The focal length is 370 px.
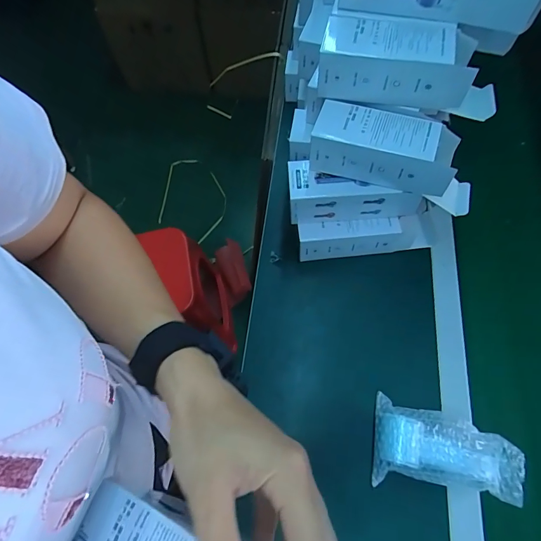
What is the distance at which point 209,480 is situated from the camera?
0.651ft

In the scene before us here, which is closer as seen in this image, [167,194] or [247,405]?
[247,405]

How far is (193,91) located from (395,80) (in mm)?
1758

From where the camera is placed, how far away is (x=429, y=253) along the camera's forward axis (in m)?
0.634

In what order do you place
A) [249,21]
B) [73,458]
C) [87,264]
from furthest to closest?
1. [249,21]
2. [87,264]
3. [73,458]

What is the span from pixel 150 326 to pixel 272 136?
24.56 inches

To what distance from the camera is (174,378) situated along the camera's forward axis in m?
0.242

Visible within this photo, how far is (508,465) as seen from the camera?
447mm

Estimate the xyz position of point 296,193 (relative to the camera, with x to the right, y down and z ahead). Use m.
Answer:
(0.038, -0.114, 0.552)

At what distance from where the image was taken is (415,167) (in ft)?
1.582

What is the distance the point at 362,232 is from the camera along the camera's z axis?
0.586 m

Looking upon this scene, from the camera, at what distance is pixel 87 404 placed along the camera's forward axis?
0.183 meters

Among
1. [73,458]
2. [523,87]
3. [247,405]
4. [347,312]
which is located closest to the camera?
[73,458]

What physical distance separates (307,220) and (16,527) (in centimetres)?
50.8

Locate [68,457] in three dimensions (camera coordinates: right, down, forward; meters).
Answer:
(-0.093, 0.086, 0.170)

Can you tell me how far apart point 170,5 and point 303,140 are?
1.398 metres

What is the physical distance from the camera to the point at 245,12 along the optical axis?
142.6 cm

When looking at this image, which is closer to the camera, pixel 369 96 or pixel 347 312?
pixel 369 96

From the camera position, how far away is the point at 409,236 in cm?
64.3

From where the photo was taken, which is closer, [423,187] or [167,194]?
[423,187]

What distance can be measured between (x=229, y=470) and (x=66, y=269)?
0.602 feet

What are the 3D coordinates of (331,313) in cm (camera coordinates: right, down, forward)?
(10.1, 7.1, 61.1)

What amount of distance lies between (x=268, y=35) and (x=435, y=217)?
122.6 cm
